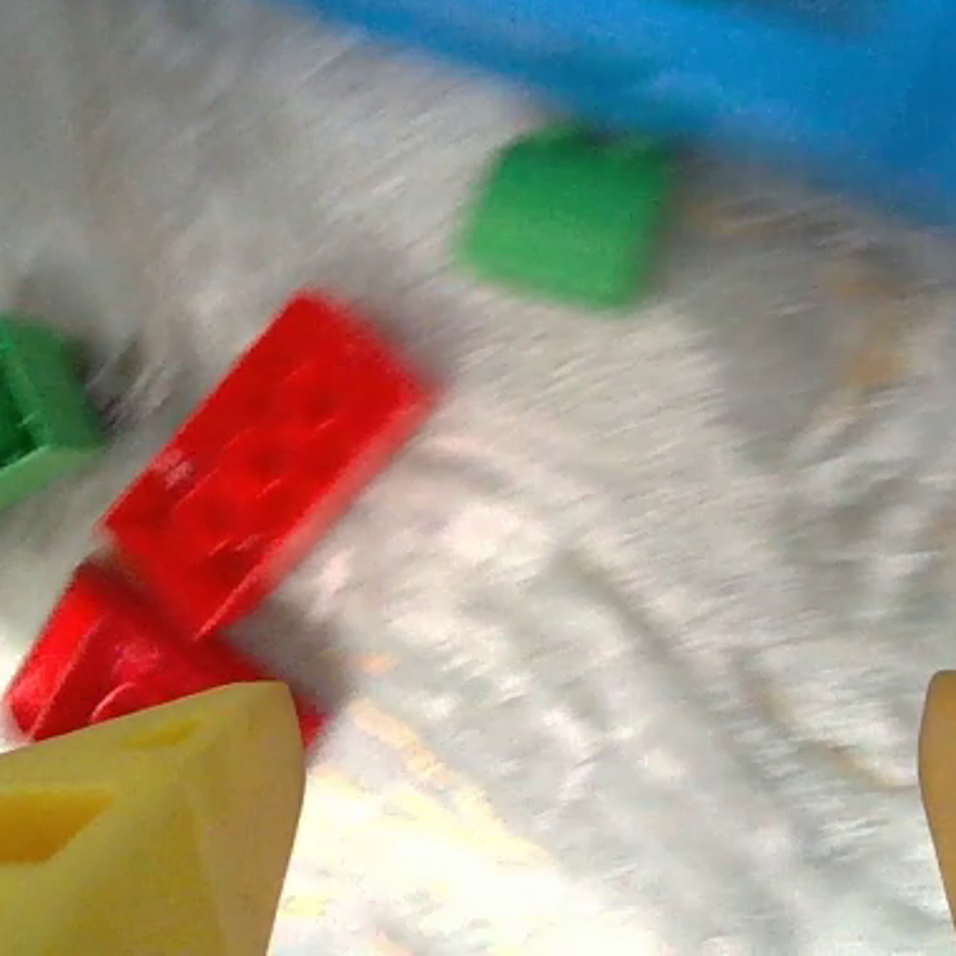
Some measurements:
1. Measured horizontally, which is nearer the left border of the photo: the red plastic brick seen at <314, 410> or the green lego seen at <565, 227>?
the red plastic brick
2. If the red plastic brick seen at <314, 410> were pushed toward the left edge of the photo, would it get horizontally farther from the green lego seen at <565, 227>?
yes
